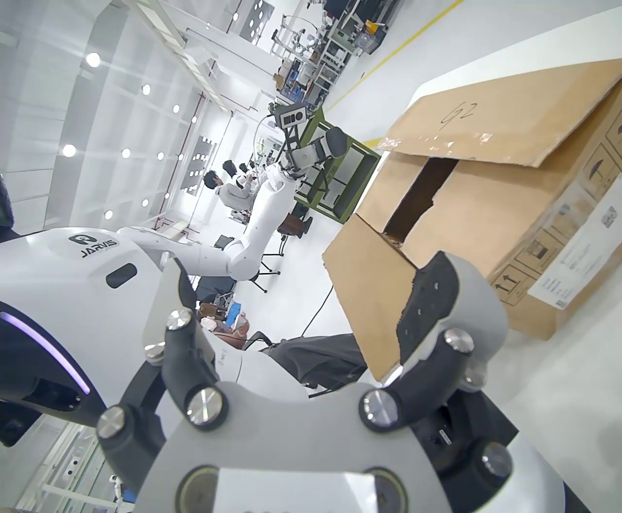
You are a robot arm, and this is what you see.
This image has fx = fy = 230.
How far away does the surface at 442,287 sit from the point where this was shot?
0.3 ft
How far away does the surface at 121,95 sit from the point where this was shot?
13.8 ft
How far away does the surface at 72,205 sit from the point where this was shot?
13.7 ft
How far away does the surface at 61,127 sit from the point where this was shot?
11.6 ft
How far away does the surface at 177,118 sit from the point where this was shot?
19.0 ft
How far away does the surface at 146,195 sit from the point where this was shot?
19.4 ft
